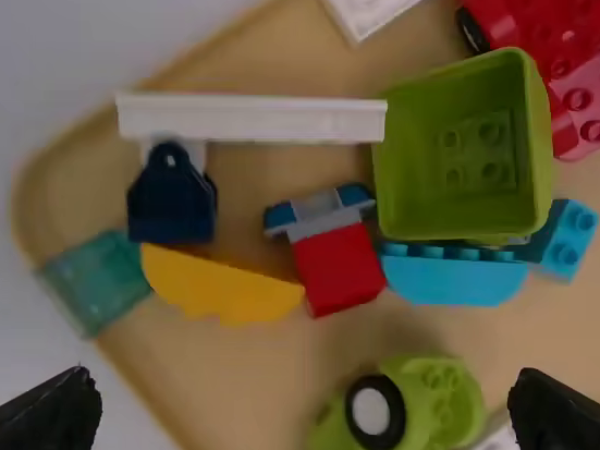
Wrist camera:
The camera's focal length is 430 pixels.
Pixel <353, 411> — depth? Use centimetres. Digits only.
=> 17.9
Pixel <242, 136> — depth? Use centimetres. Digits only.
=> 15.6
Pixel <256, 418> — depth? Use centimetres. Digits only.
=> 20.1
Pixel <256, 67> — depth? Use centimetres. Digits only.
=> 19.5
